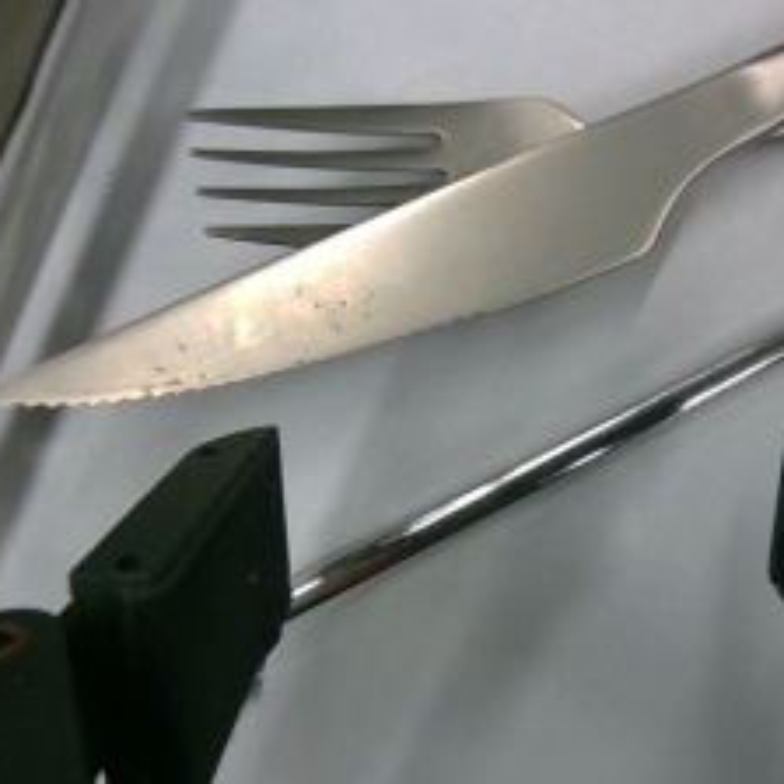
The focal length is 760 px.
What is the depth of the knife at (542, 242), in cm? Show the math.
Real span ≈ 1.9 cm
Endpoints: (509, 163), (561, 286)
Span in pixels = √((561 - 509)² + (286 - 163)²) = 134 px
Depth = focal length · real span / span in pixels = 760 · 1.9 / 134 = 10.8 cm
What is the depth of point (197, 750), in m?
0.069
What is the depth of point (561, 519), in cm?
12.9
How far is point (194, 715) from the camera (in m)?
0.069
